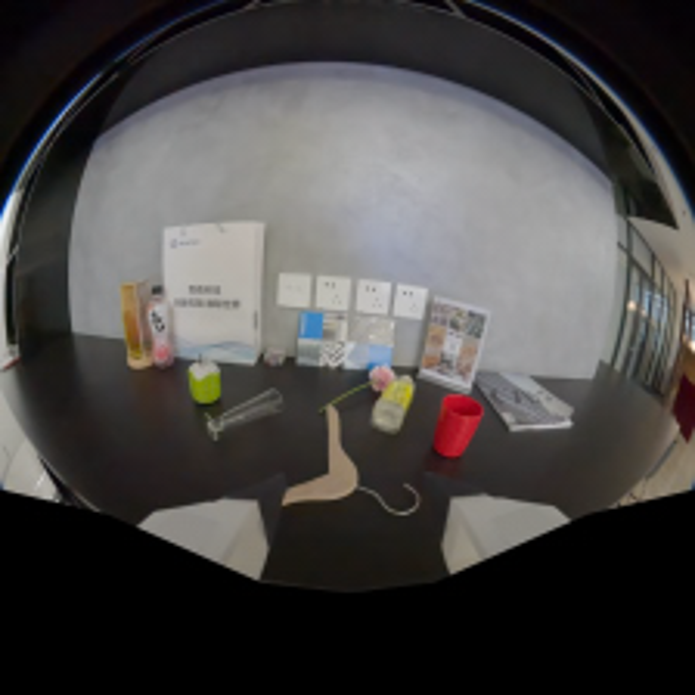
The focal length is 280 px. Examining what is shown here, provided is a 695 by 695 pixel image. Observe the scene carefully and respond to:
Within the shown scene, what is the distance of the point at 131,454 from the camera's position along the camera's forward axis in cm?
30.1

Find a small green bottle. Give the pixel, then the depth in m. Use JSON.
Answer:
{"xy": [206, 380], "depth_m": 0.453}

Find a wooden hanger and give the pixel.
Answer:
[333,473]

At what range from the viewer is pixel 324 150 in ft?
1.814

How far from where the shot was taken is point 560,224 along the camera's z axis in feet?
1.966

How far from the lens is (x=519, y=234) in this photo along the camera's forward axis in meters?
0.624

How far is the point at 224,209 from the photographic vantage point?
0.597 metres

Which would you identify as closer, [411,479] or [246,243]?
[411,479]

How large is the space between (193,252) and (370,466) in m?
0.589

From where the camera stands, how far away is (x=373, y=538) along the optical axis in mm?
261

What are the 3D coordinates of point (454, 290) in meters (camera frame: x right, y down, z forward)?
(0.290, -0.161, 0.685)

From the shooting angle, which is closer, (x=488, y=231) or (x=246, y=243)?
(x=246, y=243)

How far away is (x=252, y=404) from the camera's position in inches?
19.55

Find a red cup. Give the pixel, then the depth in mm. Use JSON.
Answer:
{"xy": [457, 423], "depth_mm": 381}

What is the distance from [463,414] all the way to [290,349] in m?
0.485

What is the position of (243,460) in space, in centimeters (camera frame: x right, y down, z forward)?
(-15.5, 16.6, 35.9)

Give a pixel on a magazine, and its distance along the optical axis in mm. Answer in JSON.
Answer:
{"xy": [525, 401], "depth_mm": 584}

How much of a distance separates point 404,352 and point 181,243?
2.147 feet

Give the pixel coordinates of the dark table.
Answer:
(110, 420)

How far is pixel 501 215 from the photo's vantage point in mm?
608

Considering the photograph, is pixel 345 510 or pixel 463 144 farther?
pixel 463 144

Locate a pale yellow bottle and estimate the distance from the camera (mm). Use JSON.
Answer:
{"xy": [395, 404], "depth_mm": 455}

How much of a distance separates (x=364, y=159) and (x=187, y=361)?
70.2 centimetres
